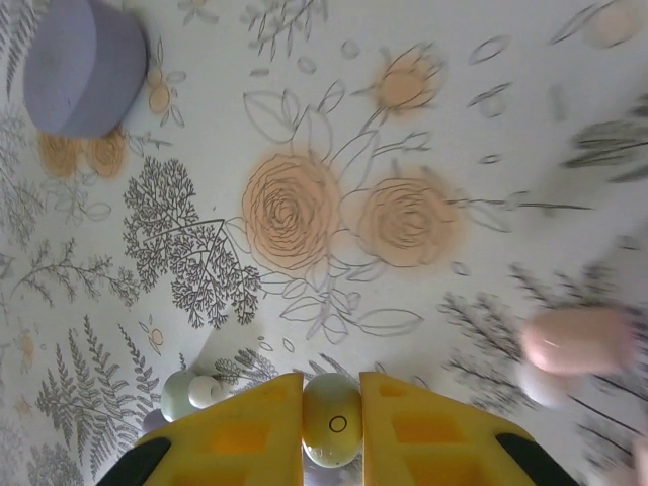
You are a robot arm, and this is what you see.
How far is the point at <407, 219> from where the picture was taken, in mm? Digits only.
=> 114
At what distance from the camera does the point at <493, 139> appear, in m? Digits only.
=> 0.101
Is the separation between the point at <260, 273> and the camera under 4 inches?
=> nope
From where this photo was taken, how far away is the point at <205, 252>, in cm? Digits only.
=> 15.6
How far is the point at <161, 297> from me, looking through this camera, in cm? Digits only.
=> 17.2
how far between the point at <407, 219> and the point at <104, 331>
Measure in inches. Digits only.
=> 6.5
